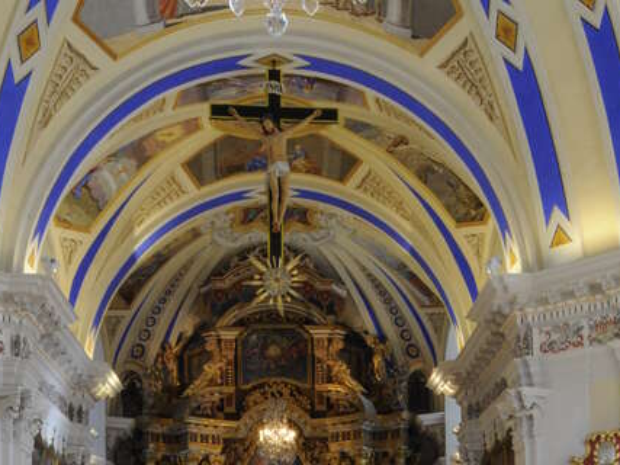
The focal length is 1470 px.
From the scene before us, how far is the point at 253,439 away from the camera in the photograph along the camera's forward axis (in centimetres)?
2887

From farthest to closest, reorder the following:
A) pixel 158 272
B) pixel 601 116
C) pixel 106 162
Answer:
1. pixel 158 272
2. pixel 106 162
3. pixel 601 116

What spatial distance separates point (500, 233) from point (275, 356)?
40.9ft

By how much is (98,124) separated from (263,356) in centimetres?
1312

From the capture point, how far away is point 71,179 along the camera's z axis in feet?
57.3

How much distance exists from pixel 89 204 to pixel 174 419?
9659 millimetres

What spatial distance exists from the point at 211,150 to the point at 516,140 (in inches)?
236

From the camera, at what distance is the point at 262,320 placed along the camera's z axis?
2945 cm

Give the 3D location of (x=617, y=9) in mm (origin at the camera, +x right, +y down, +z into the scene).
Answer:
(2963, -2146, 14242)

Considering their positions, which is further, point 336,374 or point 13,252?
point 336,374

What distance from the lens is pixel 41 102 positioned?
52.5 ft

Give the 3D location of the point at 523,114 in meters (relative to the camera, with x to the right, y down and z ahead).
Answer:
(2.31, -1.28, 15.98)

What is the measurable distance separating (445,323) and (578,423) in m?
10.6

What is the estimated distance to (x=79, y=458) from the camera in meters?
20.5

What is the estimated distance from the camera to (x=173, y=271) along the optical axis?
86.1 ft

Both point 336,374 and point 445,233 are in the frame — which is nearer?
point 445,233

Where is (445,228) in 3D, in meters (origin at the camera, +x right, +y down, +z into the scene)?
(1.88, -0.05, 20.57)

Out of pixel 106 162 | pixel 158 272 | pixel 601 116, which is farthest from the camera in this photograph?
pixel 158 272

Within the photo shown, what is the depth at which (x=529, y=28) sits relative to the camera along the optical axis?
593 inches

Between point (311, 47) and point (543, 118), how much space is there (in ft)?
9.65

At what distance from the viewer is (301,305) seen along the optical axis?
95.2 feet

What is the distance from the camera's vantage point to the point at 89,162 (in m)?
17.8

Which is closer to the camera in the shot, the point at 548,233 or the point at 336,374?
the point at 548,233
